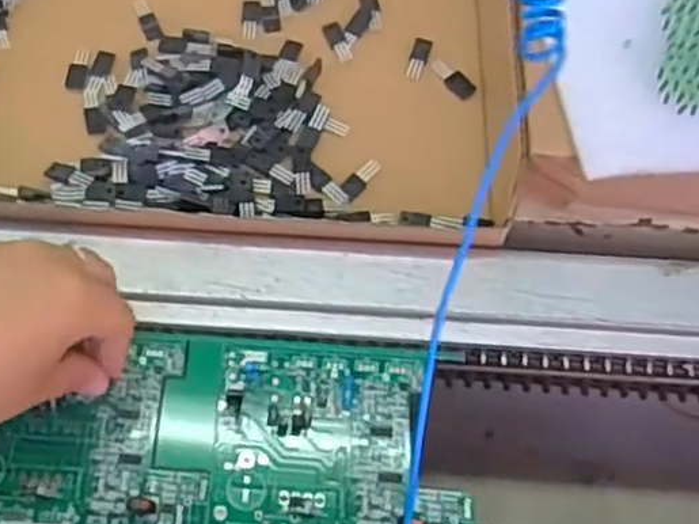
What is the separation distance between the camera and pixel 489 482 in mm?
508

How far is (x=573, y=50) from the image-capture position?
46.9 cm

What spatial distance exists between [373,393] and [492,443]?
0.451ft

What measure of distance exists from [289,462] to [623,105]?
0.240 m

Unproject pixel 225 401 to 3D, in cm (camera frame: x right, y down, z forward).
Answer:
(-5.5, 6.1, 39.7)

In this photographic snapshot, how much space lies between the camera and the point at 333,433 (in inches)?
15.72

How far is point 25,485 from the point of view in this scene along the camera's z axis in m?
0.374

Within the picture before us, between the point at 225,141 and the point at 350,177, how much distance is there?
0.067m

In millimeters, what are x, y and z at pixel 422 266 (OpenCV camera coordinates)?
(33, 1, 428)

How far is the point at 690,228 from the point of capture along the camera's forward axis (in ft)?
1.582

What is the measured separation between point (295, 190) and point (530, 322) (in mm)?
130

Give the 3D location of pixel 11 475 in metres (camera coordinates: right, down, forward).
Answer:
(-0.144, 0.090, 0.375)

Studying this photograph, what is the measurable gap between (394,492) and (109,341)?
0.136 m

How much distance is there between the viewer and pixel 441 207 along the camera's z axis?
17.92 inches

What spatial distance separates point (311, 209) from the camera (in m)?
0.448

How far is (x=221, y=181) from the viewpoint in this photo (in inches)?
17.64

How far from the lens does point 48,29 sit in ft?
1.585

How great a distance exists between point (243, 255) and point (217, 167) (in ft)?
0.184
